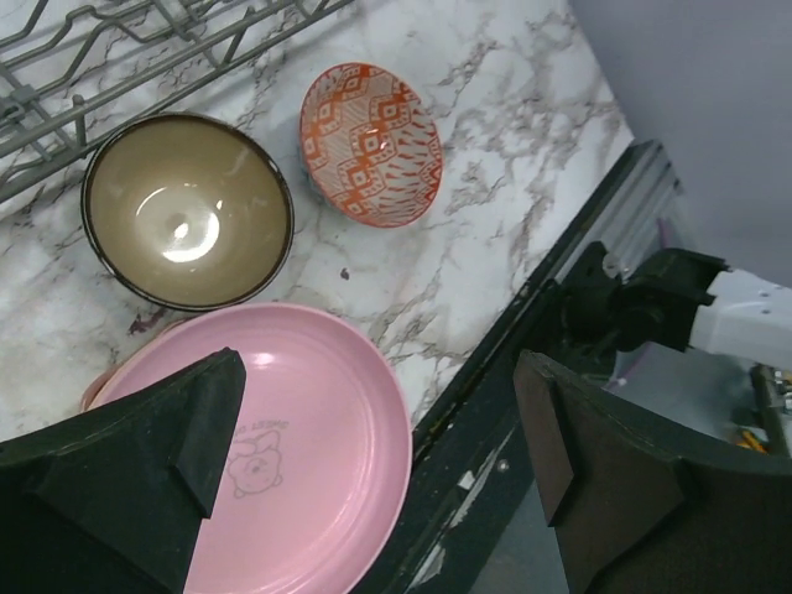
Q: Suppose the image is cut in two down the middle and only the right piece is saved. Is the brown bowl at (188, 210) in the saved piece?
A: no
Q: Sweeping your eyes across from the left edge, would the brown bowl at (188, 210) be seen before or after the midpoint?
A: before
